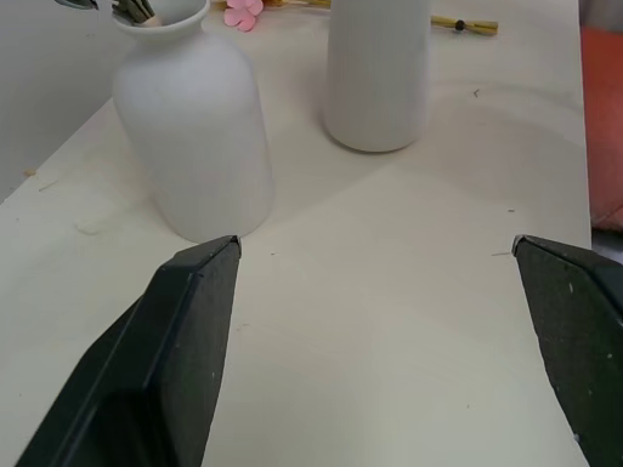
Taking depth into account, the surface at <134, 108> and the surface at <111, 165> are 145 millimeters apart.
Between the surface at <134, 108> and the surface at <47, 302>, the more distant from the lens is the surface at <47, 302>.
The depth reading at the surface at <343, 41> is 300 millimeters.
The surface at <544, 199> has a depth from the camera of 316 millimeters.
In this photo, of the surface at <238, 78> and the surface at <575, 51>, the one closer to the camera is the surface at <238, 78>.
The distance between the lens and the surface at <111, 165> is 370 millimeters.
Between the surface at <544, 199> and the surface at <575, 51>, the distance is 208 millimeters.
